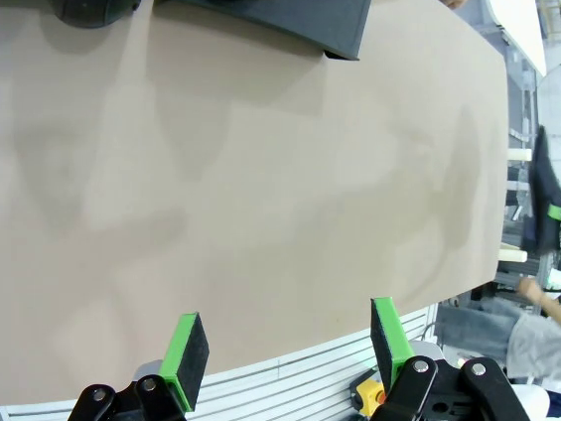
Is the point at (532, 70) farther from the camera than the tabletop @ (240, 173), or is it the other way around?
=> point at (532, 70)
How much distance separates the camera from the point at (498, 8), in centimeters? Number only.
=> 75.6
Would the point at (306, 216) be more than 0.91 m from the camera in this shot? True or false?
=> false
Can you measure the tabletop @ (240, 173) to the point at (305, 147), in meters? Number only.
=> 0.092
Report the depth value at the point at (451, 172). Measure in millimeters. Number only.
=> 624
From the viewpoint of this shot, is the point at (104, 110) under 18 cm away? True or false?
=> false
